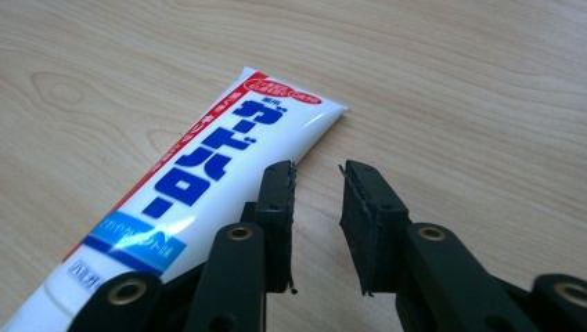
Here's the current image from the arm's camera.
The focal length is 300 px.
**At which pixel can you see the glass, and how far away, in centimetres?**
I'd need a view that shows the glass, and this one doesn't.

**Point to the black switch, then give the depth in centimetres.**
I don't see any black switch in this image.

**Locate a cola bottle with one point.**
This photo doesn't show any cola bottle.

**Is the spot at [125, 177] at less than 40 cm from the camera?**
yes

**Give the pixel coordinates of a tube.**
[201, 181]

